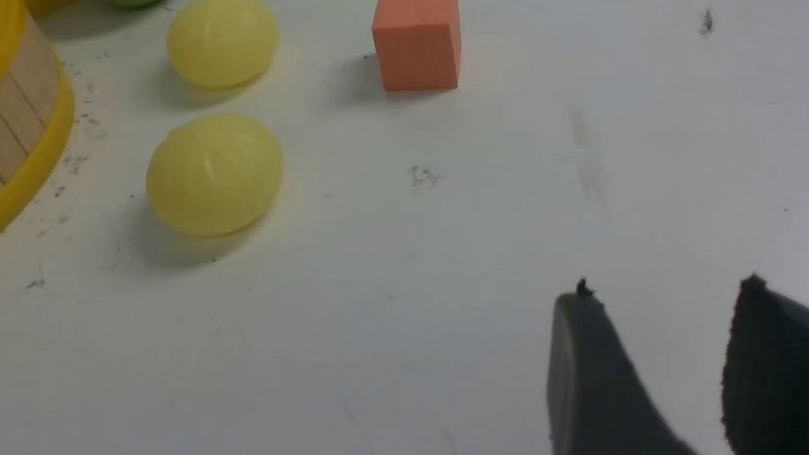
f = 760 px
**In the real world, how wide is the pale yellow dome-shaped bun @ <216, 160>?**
about 5.4 cm

